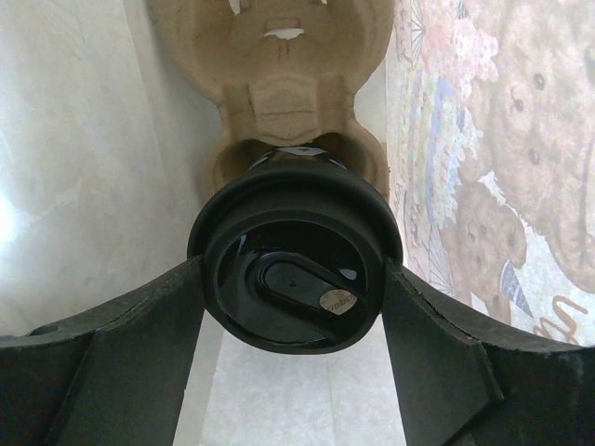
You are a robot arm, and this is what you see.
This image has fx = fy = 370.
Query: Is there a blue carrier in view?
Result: no
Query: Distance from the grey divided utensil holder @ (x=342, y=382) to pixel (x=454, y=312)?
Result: There isn't a grey divided utensil holder in this view.
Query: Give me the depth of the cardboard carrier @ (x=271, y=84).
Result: 0.168 metres
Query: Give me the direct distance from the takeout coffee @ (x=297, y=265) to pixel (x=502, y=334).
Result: 0.074 metres
